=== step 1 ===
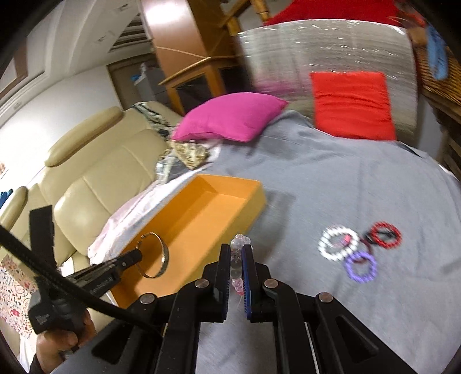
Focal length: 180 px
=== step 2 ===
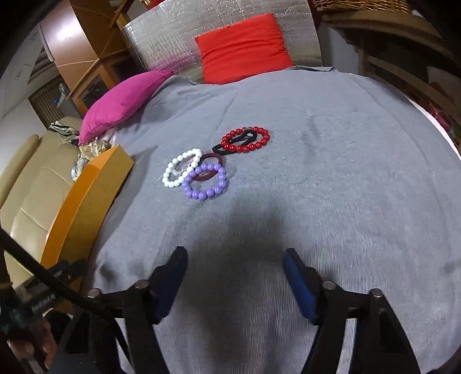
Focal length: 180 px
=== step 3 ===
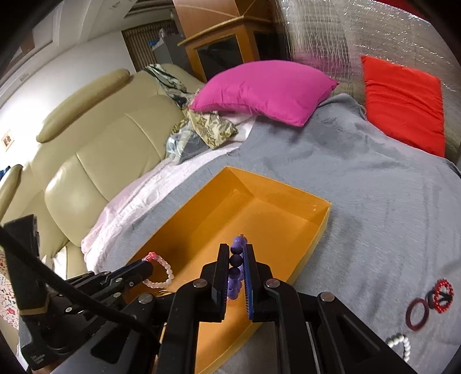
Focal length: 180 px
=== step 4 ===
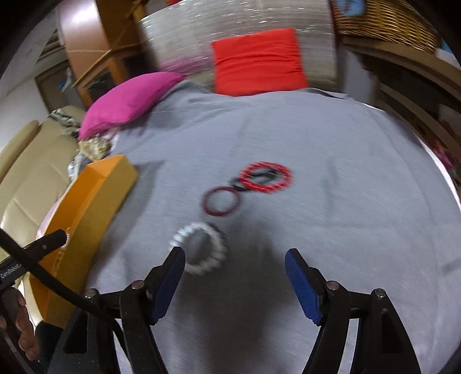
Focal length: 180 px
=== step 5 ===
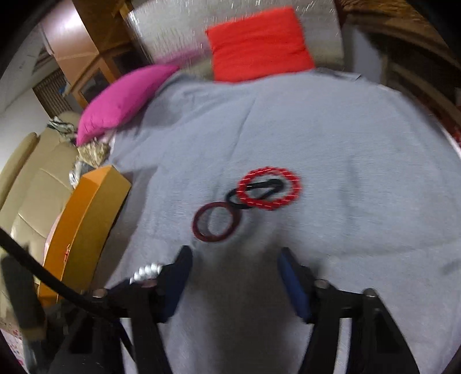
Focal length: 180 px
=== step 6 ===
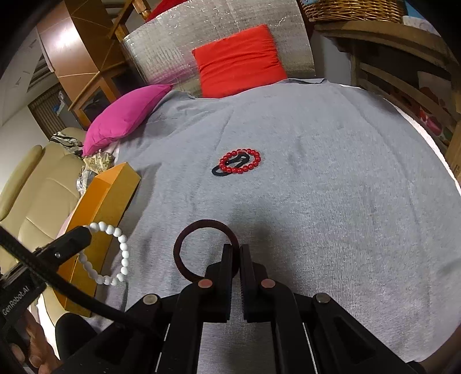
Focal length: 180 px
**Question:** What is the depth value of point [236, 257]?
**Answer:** 12.1 cm

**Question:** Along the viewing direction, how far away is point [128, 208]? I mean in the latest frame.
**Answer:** 36.0 cm

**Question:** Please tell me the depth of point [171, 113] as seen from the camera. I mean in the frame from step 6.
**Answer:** 57.2 cm

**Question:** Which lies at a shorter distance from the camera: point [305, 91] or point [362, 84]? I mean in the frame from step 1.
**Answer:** Point [362, 84]

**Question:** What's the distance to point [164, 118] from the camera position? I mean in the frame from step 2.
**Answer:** 51.0 cm

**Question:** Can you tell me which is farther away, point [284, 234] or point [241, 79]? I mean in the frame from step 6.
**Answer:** Point [241, 79]

